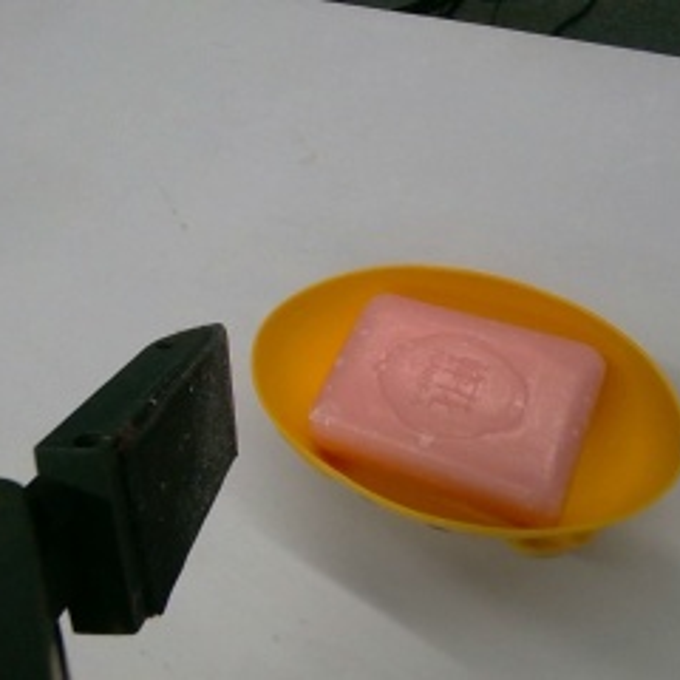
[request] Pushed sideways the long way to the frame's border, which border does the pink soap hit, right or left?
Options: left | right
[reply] left
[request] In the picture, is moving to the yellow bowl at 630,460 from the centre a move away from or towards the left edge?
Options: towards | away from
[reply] away from
